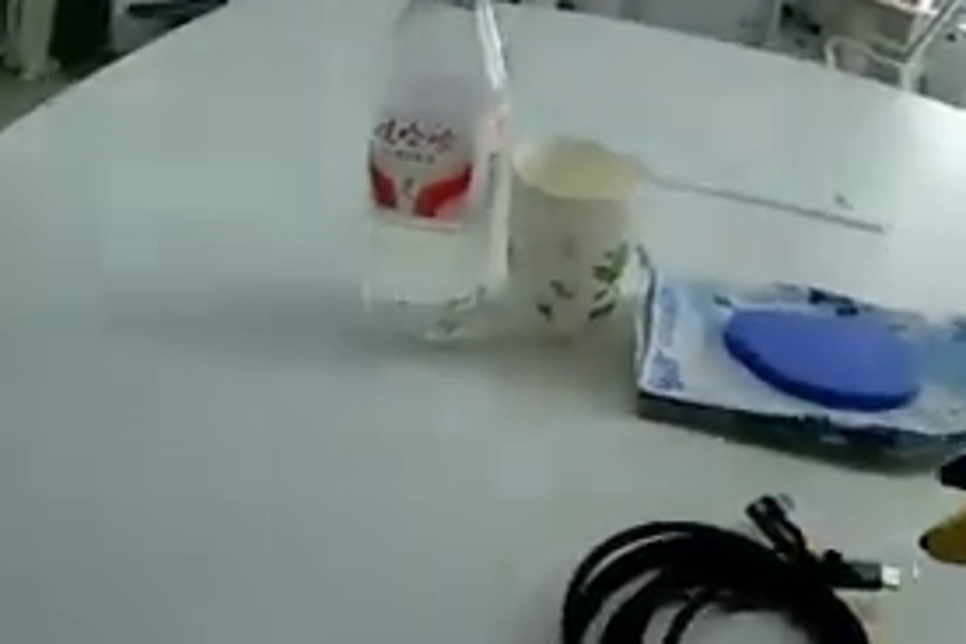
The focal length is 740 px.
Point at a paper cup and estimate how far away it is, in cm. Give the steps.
Pixel: (568, 187)
Edges: (577, 141), (577, 330)
Size in pixels = 330 - 141 = 189 px
Actual size ≈ 9.0 cm
Distance from the camera = focal length · actual size / size in pixels = 740 · 9.0 / 189 = 35.2 cm
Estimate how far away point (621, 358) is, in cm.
34.8
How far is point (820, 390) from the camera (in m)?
0.33
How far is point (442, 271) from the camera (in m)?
0.31
